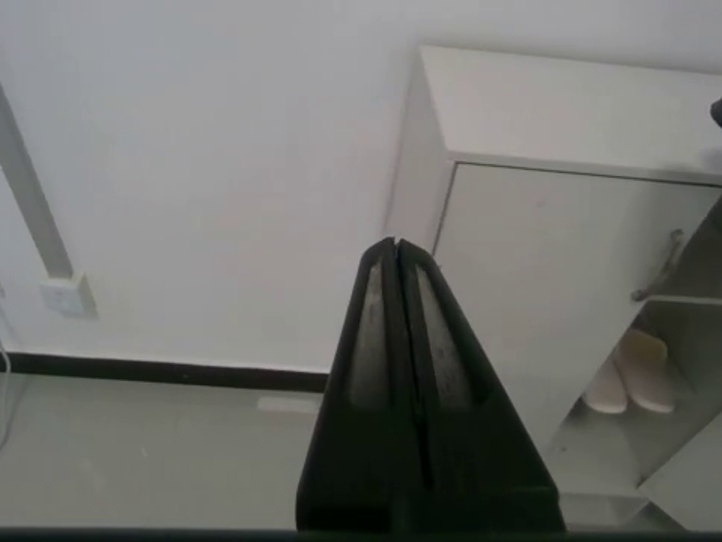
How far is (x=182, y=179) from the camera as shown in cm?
74.2

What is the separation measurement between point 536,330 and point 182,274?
60.6 cm

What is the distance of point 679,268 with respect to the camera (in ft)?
2.20

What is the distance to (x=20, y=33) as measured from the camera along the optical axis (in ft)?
1.99

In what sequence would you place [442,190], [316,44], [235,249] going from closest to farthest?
[442,190]
[316,44]
[235,249]

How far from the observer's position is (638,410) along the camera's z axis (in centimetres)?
90.8

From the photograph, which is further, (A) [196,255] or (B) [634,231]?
(A) [196,255]

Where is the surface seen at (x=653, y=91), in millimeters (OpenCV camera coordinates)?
(324, -199, 552)

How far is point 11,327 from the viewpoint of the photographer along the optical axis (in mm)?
974

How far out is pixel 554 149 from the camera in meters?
0.41

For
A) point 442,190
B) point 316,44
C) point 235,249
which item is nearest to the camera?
point 442,190

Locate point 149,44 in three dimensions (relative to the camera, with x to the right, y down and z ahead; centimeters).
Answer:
(-26.2, -28.1, 61.3)

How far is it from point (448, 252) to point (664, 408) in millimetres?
526

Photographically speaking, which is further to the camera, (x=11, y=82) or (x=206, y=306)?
(x=206, y=306)

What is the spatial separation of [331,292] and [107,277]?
40.0cm

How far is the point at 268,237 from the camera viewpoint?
814mm

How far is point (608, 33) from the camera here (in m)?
0.61

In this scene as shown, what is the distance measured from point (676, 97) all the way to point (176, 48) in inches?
23.08

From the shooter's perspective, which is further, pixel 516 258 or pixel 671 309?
pixel 671 309

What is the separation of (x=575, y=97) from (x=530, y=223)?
6.72 inches

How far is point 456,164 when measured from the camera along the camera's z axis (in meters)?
0.39

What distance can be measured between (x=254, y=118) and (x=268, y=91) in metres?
0.04

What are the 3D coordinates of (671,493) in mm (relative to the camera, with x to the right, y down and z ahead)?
(524, 374, 831)
